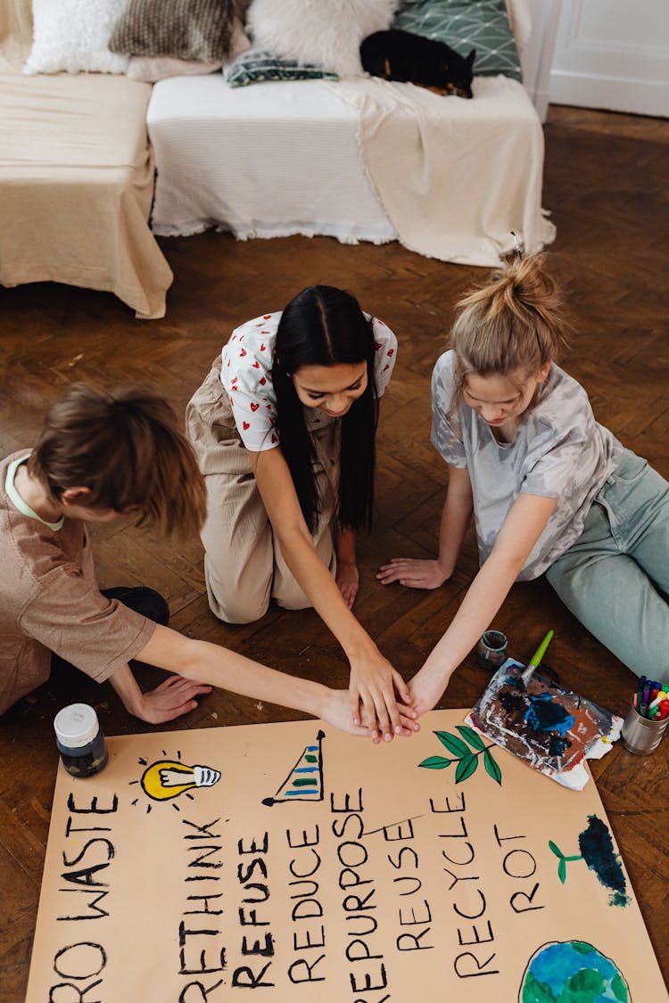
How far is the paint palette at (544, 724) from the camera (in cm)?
145.1
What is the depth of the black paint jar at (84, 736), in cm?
131.9
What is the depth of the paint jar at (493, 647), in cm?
154.7
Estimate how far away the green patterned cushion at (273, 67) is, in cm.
270.7
